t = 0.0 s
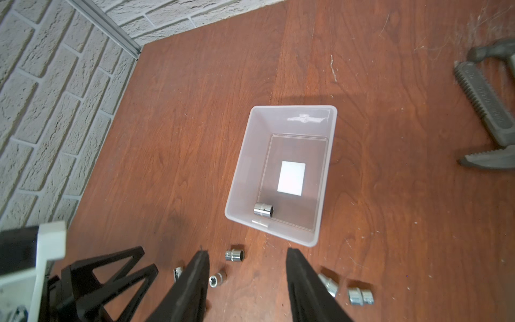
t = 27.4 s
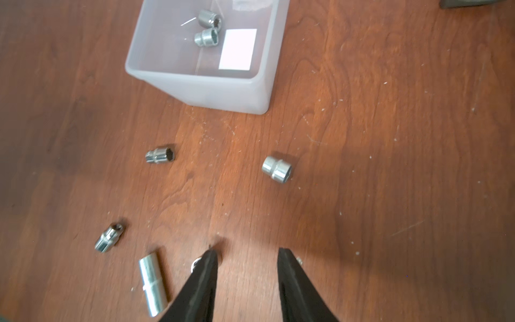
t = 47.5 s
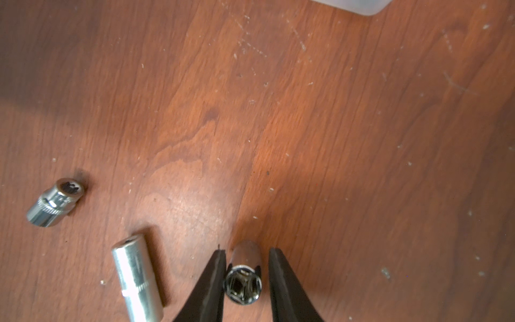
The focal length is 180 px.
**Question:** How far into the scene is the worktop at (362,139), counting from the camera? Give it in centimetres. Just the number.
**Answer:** 9.9

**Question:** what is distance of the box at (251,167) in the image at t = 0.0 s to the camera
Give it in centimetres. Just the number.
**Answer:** 26.3

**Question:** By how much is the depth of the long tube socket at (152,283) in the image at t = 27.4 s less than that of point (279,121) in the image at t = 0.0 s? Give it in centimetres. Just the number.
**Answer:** 9.7

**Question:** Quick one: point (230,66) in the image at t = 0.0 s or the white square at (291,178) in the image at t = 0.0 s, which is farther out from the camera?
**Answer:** point (230,66) in the image at t = 0.0 s

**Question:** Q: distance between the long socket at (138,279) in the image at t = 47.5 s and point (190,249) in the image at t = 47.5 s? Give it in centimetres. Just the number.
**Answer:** 3.0

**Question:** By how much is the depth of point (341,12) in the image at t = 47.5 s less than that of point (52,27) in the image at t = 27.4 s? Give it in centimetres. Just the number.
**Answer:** 20.6

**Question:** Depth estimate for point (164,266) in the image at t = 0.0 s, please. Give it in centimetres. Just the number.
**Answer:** 33.2

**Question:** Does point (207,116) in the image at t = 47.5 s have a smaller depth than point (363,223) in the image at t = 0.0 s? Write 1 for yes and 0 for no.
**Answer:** 1

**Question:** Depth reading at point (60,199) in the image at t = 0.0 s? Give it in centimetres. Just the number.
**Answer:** 55.3

